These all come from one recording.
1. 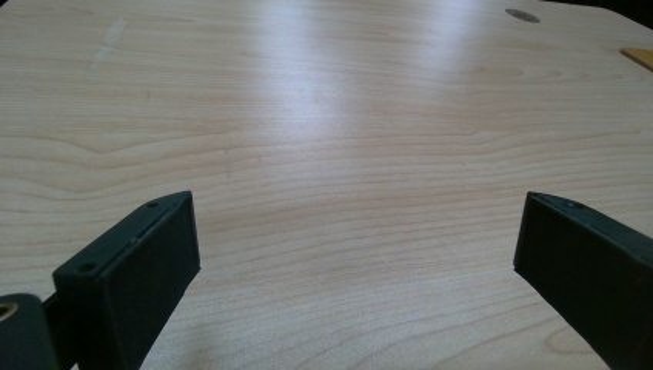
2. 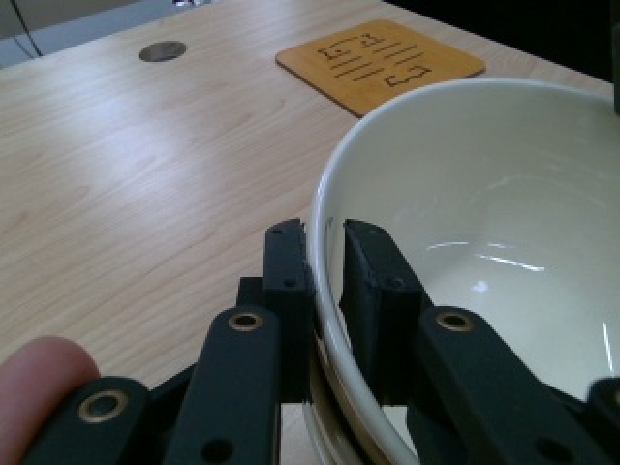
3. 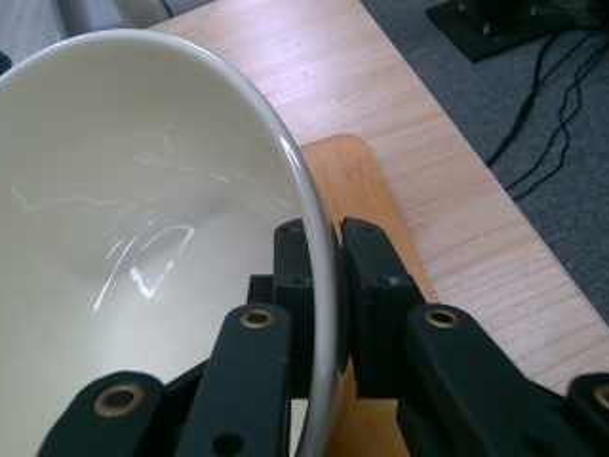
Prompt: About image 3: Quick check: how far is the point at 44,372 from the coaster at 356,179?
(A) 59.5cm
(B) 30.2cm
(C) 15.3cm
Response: (C)

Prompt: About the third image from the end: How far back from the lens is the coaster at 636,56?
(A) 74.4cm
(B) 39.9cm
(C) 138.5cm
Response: (B)

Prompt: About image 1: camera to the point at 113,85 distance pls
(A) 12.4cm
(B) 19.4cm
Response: (B)

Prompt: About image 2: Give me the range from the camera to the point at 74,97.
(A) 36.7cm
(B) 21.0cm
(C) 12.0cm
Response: (A)

